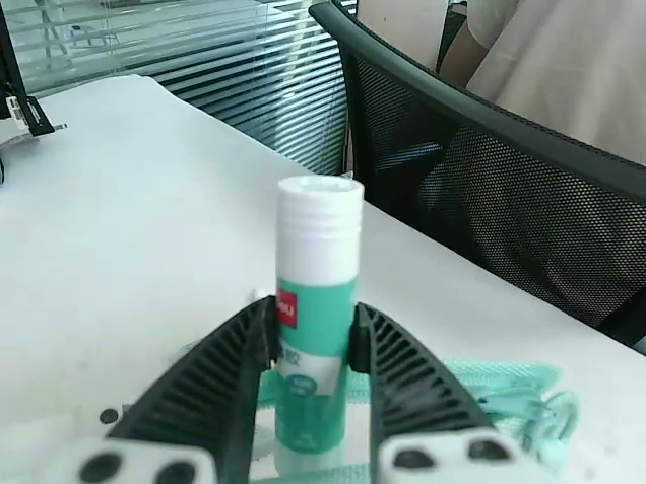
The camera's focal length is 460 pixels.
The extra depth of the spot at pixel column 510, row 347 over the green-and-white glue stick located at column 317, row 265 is 29 centimetres.
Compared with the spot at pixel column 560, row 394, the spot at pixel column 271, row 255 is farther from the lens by 8 centimetres.
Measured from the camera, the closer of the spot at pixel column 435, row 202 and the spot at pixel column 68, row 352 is the spot at pixel column 68, row 352.
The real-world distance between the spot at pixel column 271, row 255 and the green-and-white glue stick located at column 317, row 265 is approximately 33 centimetres.
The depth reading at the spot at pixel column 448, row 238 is 53 centimetres.
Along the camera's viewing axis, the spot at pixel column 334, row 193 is 12 centimetres out.
